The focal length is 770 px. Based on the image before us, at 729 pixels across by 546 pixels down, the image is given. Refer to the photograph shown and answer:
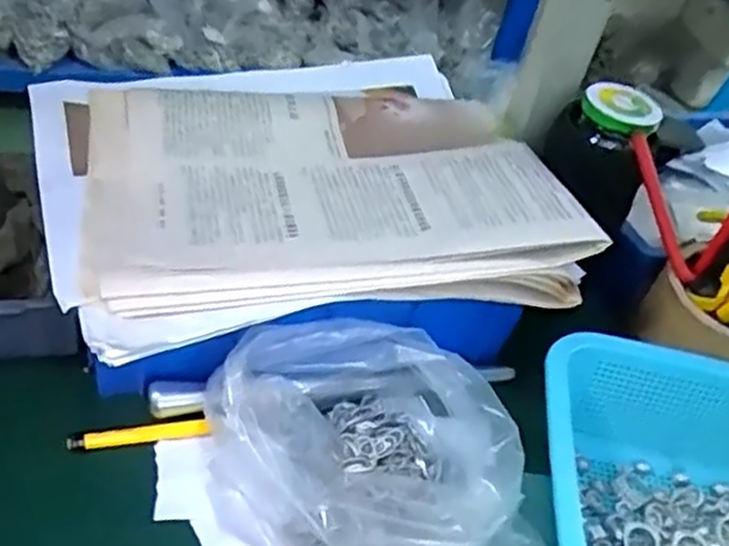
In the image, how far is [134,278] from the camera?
0.384 metres

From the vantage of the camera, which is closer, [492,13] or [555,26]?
[555,26]

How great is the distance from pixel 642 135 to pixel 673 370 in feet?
0.468

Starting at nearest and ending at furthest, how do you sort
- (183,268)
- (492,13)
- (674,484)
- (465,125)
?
(183,268)
(674,484)
(465,125)
(492,13)

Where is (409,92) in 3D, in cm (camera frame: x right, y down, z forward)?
(3.2, -13.0, 56.0)

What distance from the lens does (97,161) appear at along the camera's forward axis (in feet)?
1.483

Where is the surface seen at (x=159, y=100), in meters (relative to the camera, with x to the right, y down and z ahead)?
(-0.133, -0.111, 0.496)

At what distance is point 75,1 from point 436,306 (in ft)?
7.294

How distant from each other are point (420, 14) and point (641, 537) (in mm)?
1655

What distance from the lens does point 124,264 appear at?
1.273ft

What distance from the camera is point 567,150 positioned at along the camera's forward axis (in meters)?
0.512

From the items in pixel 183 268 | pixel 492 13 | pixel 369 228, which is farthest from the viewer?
pixel 492 13

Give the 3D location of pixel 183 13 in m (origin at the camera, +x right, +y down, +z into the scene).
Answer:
(-0.448, -0.639, 1.899)

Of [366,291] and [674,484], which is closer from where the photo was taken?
[366,291]

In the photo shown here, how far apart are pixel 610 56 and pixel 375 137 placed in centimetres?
194.0

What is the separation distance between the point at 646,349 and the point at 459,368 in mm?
119

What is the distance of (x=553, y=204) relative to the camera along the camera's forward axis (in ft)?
1.499

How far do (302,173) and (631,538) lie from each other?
0.946 ft

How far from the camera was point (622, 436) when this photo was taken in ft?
1.598

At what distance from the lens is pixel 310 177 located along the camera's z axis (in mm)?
470

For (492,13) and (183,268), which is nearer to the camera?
(183,268)

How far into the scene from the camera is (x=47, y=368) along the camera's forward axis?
0.460 metres

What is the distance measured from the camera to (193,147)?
46.5 centimetres
